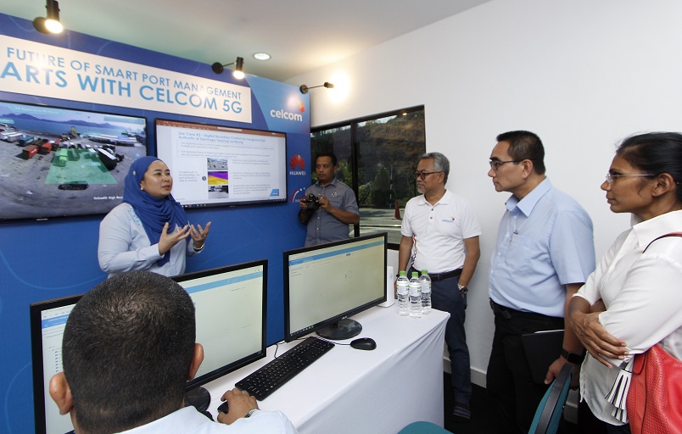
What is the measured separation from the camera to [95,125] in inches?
89.7

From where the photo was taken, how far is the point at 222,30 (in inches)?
114

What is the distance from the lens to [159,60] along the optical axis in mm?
2629

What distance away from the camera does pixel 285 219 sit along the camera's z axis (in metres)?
3.49

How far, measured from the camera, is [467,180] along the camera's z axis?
8.96ft

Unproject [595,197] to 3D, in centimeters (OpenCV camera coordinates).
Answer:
(161, -13, 213)

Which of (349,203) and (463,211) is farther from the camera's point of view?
(349,203)

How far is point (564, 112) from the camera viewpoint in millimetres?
2230

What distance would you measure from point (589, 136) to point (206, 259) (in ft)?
9.80

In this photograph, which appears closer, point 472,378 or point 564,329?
point 564,329

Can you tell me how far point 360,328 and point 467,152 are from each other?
1.77 metres

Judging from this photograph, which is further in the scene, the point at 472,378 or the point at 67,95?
the point at 472,378

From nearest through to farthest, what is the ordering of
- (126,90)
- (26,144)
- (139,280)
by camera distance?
(139,280), (26,144), (126,90)

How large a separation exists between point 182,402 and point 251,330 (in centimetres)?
58

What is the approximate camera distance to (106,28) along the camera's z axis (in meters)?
2.83

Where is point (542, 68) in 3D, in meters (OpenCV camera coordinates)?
(1.38, -1.02, 2.30)

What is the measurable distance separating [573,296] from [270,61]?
3.52m

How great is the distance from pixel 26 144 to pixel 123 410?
222 cm

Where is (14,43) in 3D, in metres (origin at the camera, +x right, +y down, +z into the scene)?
(-1.96, -1.04, 2.01)

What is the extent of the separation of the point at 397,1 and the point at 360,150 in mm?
1497

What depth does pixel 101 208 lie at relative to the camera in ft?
7.63

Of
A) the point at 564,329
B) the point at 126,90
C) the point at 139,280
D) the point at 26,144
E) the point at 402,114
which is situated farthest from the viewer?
the point at 402,114

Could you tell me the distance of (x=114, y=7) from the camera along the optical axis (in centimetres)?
248
